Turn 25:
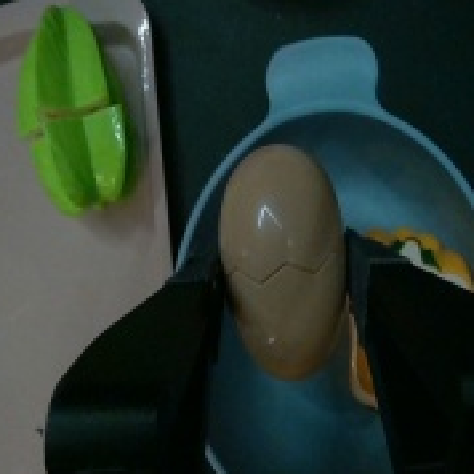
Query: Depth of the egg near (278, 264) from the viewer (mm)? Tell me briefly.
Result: The depth of the egg near (278, 264) is 115 millimeters.
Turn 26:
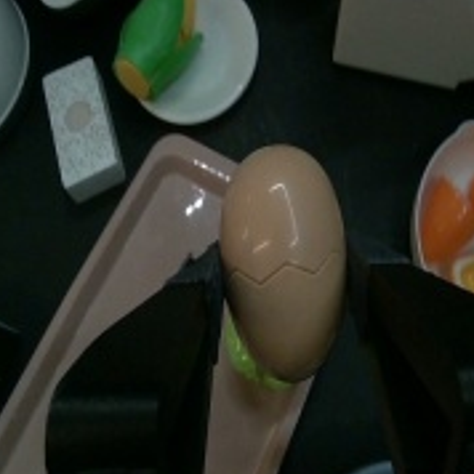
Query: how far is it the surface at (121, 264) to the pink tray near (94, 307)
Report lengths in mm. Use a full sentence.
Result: The Euclidean distance from the surface at (121, 264) to the pink tray near (94, 307) measures 26 millimeters.
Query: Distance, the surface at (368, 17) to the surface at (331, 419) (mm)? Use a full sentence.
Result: A straight line from the surface at (368, 17) to the surface at (331, 419) would be 186 millimeters long.
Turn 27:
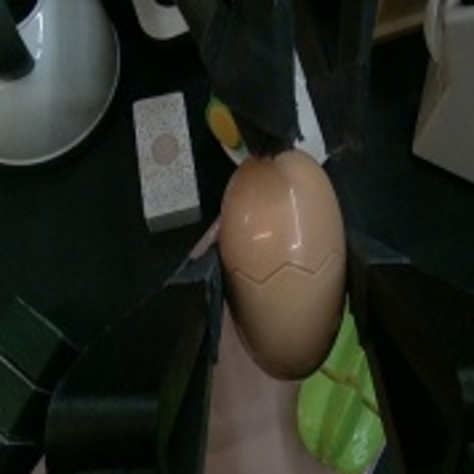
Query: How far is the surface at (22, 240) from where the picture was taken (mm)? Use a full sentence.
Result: Looking through the camera, the surface at (22, 240) is about 290 millimeters away.
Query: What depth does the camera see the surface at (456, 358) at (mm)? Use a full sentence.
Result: The picture puts the surface at (456, 358) at a depth of 74 millimeters.
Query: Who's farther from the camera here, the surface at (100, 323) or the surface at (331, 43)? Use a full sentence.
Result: In this photo, of the surface at (100, 323) and the surface at (331, 43), the more distant one is the surface at (331, 43).
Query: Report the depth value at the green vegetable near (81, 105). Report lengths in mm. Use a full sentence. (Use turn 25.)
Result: The green vegetable near (81, 105) is at a depth of 186 millimeters.
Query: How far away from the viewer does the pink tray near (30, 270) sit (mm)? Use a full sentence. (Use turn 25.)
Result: From the lens, the pink tray near (30, 270) is about 235 millimeters away.
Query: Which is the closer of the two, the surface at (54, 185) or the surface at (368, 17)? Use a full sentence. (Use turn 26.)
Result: Between the surface at (368, 17) and the surface at (54, 185), the nearer to the camera turns out to be the surface at (368, 17).
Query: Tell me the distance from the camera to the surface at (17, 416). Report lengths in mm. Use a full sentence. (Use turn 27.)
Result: The surface at (17, 416) appears at a camera distance of 227 millimeters.
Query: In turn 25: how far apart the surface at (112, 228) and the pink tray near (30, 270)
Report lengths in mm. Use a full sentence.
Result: The surface at (112, 228) and the pink tray near (30, 270) sit about 53 millimeters from each other.
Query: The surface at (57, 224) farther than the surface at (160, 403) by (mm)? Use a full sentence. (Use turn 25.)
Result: The difference in camera distance, the surface at (57, 224) minus the surface at (160, 403), is 154 millimeters.
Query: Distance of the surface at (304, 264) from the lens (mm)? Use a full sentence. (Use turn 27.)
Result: The picture puts the surface at (304, 264) at a depth of 114 millimeters.
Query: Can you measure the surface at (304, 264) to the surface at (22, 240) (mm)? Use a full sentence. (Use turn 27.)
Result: The estimated distance from the surface at (22, 240) to the surface at (304, 264) is 239 millimeters.
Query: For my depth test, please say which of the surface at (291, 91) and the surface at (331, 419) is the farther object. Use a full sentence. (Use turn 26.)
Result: Between the surface at (291, 91) and the surface at (331, 419), the greater distance from the camera belongs to the surface at (291, 91).
